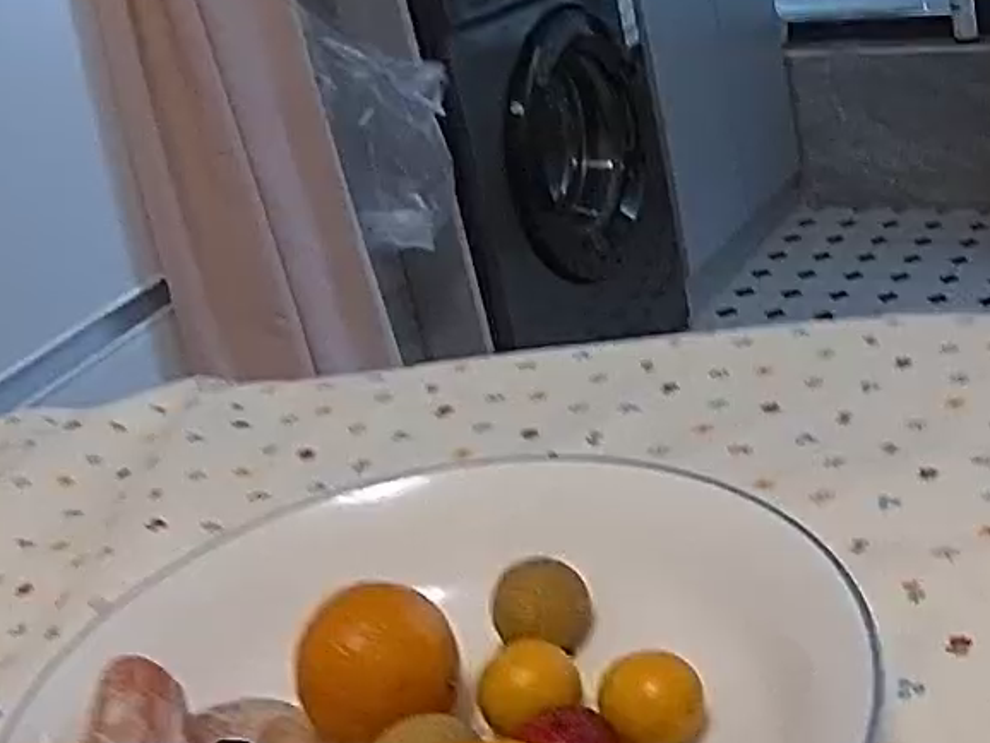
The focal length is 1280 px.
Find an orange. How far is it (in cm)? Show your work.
Pixel: (379, 654)
Endpoints: (298, 696), (447, 627)
Span in the image = √((447 − 298)² + (696 − 627)²) = 164 px
Real span ≈ 3.9 cm
Distance from the camera = focal length × real span ÷ span in the image = 1280 × 3.9 ÷ 164 = 30.4 cm
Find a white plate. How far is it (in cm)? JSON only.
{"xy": [701, 569], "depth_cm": 31.7}
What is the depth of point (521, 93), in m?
1.775
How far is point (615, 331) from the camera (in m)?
2.055
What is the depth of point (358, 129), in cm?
151.1
